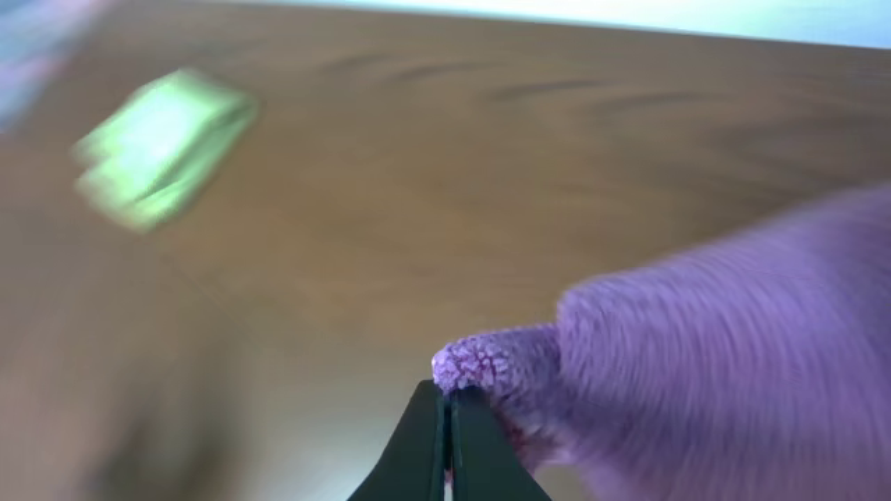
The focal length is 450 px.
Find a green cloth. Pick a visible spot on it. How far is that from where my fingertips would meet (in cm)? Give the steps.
Where the fingertips would meet: at (440, 414), depth: about 9.5 cm
Green cloth: at (153, 152), depth: about 49.6 cm
Ahead = object depth - fingertip depth = 49.6 - 9.5 = 40.1 cm
Right of the fingertips: about -31.8 cm
Down from the fingertips: about -14.1 cm
Straight-line distance = sqrt(ahead^2 + right^2 + down^2) = sqrt(40.1^2 + (-31.8)^2 + (-14.1)^2) = 53.1 cm
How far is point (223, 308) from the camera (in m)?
0.424
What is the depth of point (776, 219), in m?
0.318
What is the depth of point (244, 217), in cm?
46.0
